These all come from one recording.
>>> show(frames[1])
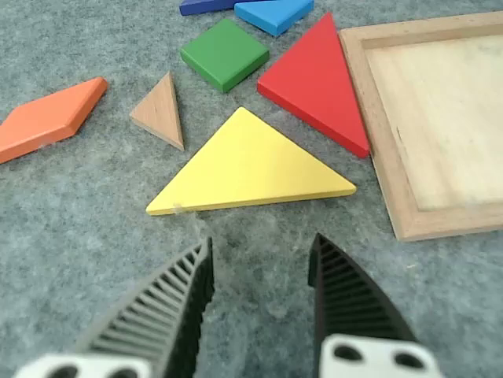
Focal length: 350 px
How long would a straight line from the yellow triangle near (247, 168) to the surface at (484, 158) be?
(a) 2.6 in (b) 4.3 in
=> (b)
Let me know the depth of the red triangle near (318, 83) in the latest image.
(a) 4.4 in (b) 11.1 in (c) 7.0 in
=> (c)
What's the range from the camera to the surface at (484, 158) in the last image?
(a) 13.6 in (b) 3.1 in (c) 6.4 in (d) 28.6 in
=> (c)
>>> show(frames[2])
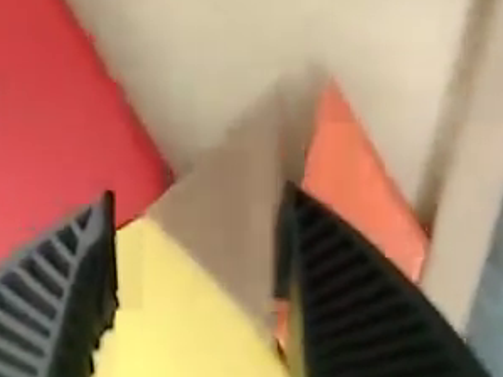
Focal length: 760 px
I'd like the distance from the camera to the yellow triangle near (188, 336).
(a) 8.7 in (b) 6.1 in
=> (b)
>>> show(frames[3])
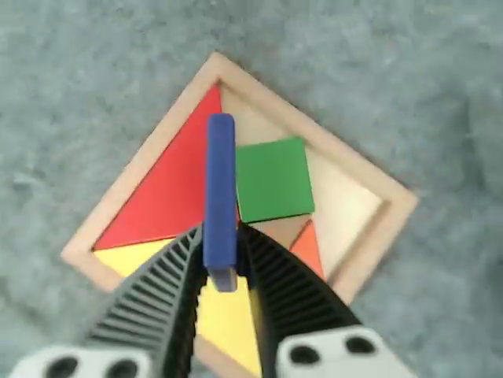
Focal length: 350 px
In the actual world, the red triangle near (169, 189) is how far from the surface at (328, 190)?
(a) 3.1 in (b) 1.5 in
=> (a)
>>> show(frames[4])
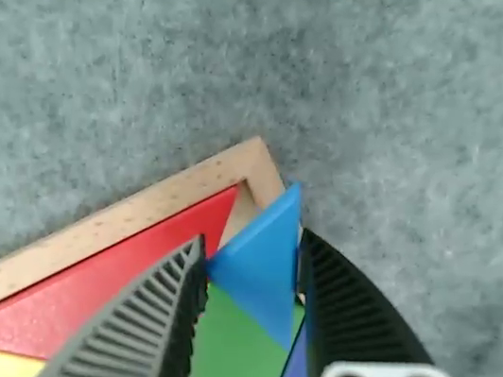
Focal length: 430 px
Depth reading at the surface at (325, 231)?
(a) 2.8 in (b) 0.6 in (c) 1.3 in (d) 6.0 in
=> (d)
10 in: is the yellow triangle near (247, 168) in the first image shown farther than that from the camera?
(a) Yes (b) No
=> (b)
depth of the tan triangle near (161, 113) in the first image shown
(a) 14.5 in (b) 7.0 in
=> (b)
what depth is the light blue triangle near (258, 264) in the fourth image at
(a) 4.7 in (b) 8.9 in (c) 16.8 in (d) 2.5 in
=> (a)
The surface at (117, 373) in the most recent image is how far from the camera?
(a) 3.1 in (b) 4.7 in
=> (a)
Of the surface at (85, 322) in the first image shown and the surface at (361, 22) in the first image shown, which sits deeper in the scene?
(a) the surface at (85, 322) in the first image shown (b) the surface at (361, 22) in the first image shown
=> (b)
